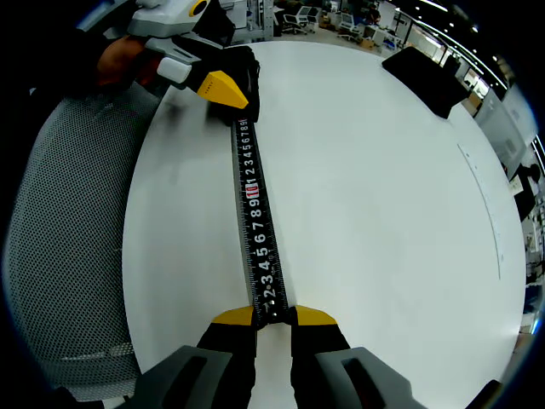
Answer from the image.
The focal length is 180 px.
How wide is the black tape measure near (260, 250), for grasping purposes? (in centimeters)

2.3 cm.

